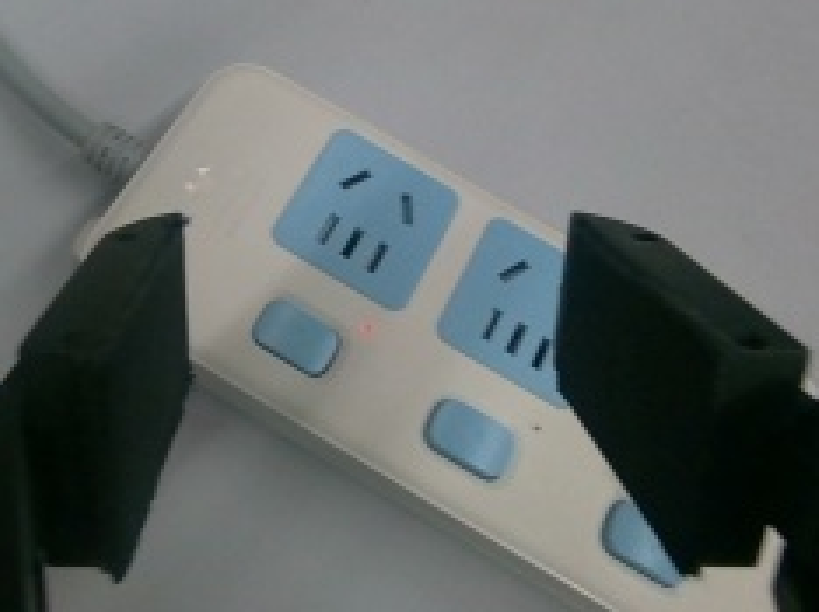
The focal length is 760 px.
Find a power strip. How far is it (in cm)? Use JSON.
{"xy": [376, 281], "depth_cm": 16.9}
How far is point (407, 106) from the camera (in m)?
0.22
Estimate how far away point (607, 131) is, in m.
0.23
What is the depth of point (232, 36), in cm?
22.2
